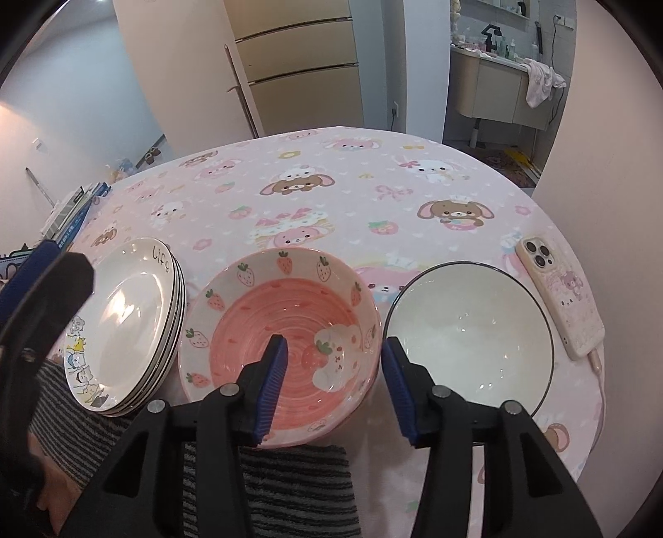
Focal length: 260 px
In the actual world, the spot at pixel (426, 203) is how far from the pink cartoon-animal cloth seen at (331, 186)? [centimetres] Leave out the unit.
12.2

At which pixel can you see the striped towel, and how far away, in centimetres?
(273, 488), 12.0 centimetres

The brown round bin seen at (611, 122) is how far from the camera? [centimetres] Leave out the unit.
no brown round bin visible

